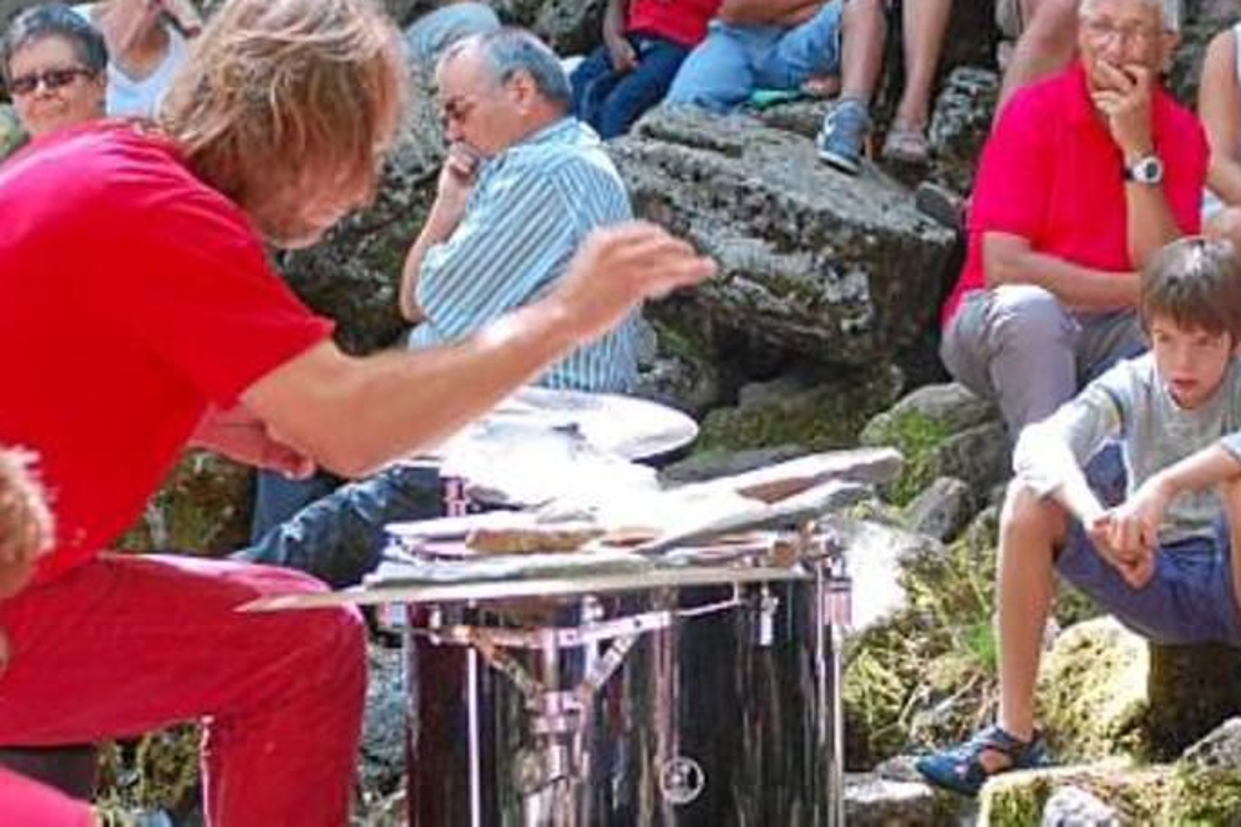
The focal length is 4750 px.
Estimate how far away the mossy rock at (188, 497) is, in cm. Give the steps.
Endpoints: (119, 541), (245, 540)
Actual size ≈ 33.6 cm
Size in pixels = sqrt((245 - 119)^2 + (541 - 540)^2) = 126 px
Depth = focal length * actual size / size in pixels = 4750 * 33.6 / 126 = 1266.7 cm
